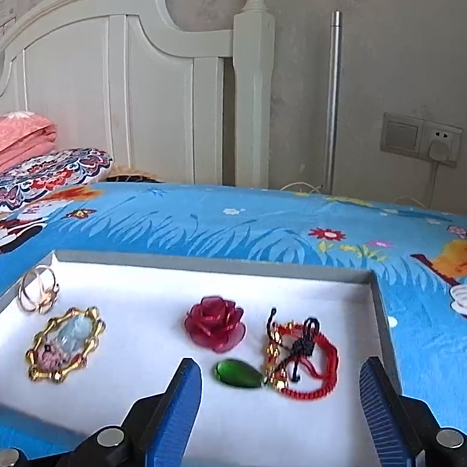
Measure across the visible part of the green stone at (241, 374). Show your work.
True size ≈ 3.1 cm
Edges: (214, 368), (263, 380)
Size in the image = √((263 − 214)² + (380 − 368)²) = 50 px
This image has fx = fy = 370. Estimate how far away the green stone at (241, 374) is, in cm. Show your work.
Distance = focal length × true size / size in the image = 370 × 3.1 / 50 = 22.9 cm
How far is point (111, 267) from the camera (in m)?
0.302
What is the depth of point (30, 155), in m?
0.986
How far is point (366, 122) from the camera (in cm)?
75.0
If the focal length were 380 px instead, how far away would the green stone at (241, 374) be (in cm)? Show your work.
Distance = focal length × true size / size in the image = 380 × 3.1 / 50 = 23.6 cm
